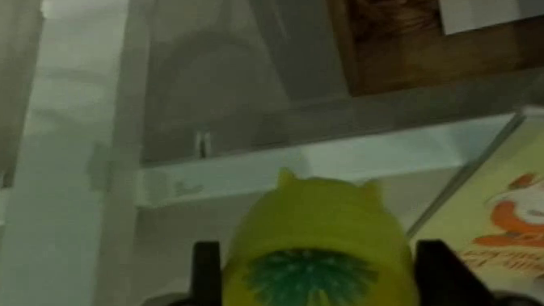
Q1. If I'm looking through this camera, how far away is the yellow vessel at (317, 224), in m? A rough figure will do.
A1. 0.16 m.

Q2. If I'm looking through this camera, how far away is the spot at pixel (279, 229), in m? A rough figure will do.
A2. 0.16 m.

Q3. How far do you reckon the yellow vessel at (317, 224) is from the spot at pixel (46, 122), in m? A rough figure will do.
A3. 0.14 m.

